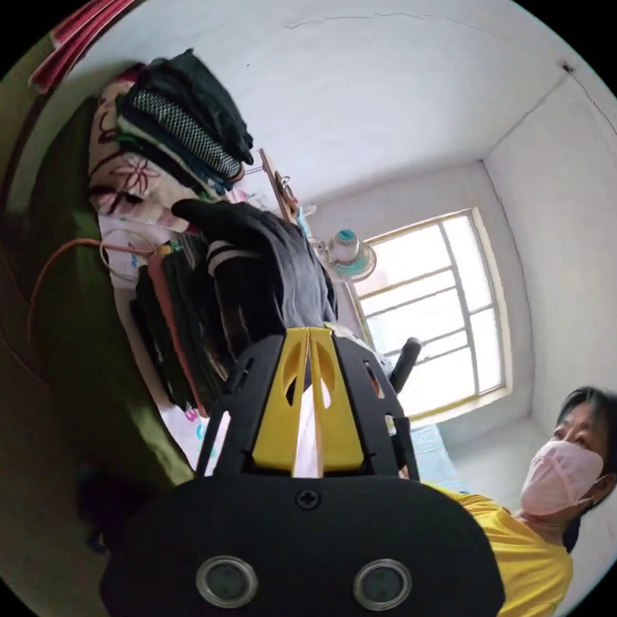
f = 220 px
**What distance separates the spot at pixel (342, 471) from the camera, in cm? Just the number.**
6

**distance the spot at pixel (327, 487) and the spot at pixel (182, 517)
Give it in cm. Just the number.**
4

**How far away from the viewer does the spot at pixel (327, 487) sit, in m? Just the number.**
0.04

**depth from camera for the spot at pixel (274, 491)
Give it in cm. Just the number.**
4

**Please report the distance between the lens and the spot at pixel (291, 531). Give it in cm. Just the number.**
3

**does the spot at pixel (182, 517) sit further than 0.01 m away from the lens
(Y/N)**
Y

